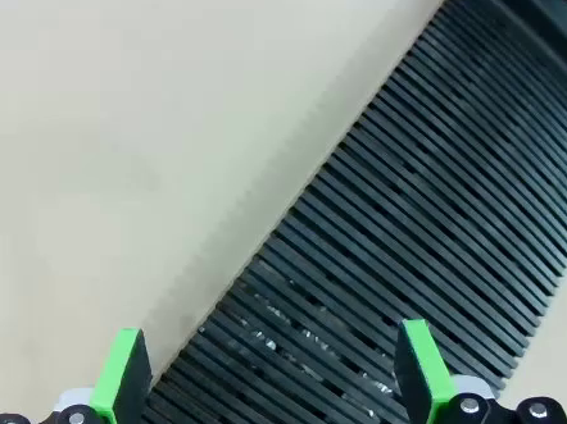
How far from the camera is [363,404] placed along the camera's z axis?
0.776 ft

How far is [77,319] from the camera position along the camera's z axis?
0.772 feet

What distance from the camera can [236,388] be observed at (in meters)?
0.226

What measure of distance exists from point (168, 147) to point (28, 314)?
125mm

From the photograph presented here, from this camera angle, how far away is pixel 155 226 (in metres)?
0.250

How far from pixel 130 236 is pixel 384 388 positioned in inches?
6.42

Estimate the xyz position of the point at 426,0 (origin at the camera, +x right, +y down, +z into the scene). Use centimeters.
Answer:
(10.5, -15.2, 30.2)

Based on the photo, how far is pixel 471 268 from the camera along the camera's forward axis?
0.256m

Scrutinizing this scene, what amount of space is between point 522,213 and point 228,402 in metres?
0.208

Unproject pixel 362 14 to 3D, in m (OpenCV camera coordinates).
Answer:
(0.054, -0.132, 0.290)

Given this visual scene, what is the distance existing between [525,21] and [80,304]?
0.354m

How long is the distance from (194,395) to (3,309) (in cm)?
12.0

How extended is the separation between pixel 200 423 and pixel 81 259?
110 millimetres

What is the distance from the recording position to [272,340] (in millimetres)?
233

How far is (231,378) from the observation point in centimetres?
22.6

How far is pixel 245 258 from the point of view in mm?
256

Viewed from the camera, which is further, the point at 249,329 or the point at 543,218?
the point at 543,218

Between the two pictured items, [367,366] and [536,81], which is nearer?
[367,366]

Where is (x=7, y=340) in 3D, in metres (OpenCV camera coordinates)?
(-0.157, 0.074, 0.225)

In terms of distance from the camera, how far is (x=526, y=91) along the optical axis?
0.282m

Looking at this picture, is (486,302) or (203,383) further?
(486,302)
